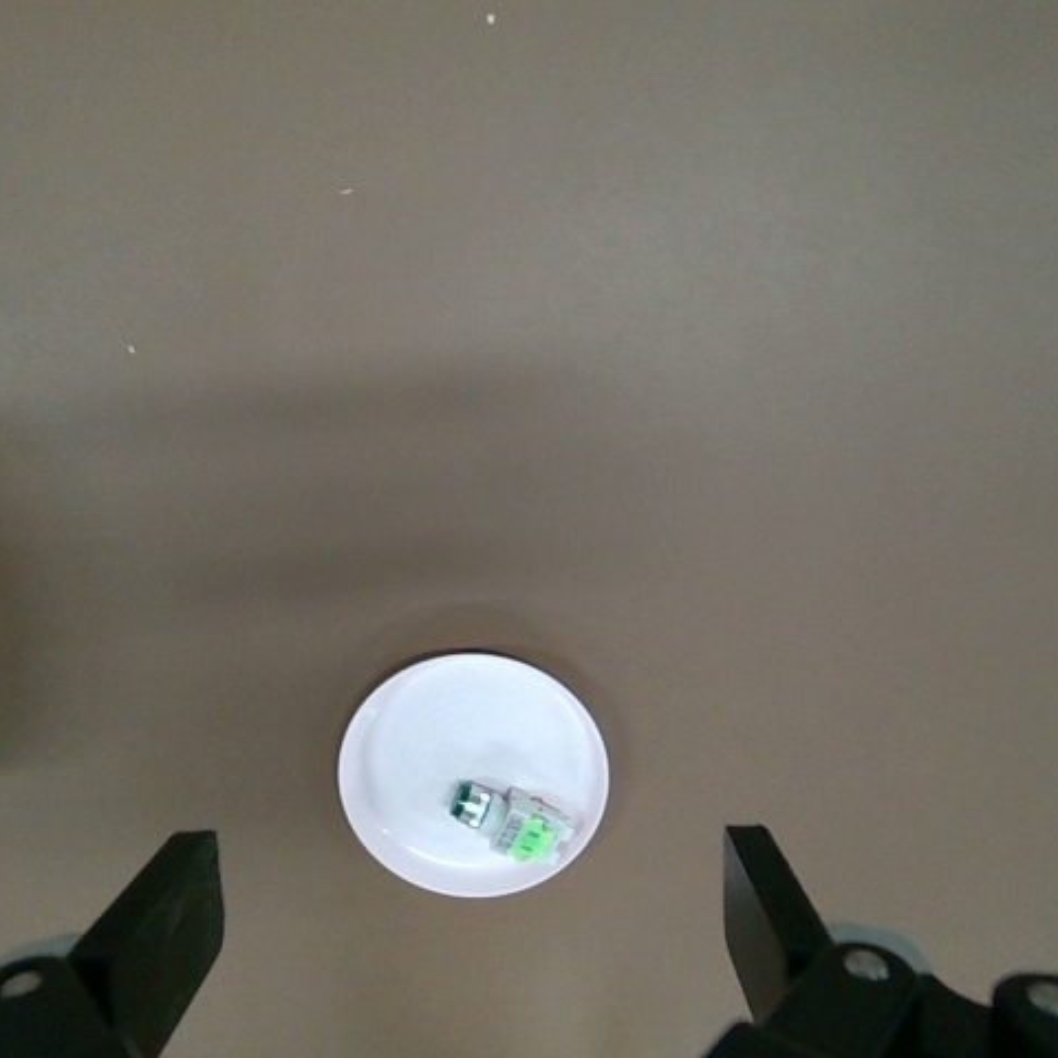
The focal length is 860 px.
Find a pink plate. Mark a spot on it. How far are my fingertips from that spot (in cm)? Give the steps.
Where the fingertips would meet: at (473, 843), depth: about 16.4 cm
Pink plate: at (411, 761), depth: about 59.1 cm
Forward = object depth - fingertip depth = 59.1 - 16.4 = 42.7 cm
Right of the fingertips: about -7.1 cm
Down from the fingertips: about 9.9 cm
Straight-line distance = sqrt(forward^2 + right^2 + down^2) = sqrt(42.7^2 + (-7.1)^2 + 9.9^2) = 44.4 cm
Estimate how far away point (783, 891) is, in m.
0.123
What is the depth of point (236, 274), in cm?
52.5
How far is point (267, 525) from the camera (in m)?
0.562
